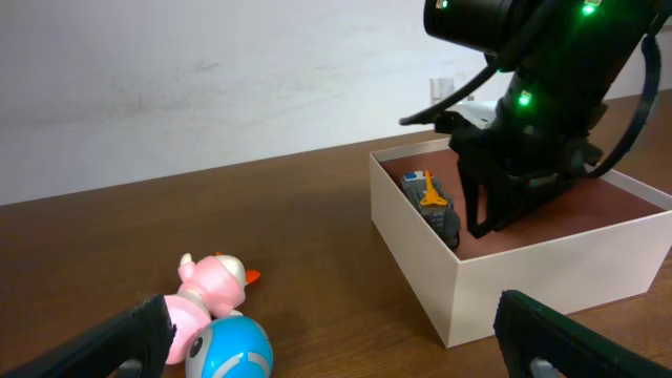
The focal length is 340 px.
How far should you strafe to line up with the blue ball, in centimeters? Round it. left: 7
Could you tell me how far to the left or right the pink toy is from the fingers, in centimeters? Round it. left: 11
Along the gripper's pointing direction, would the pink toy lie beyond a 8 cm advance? yes
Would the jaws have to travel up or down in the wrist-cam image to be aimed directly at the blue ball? down
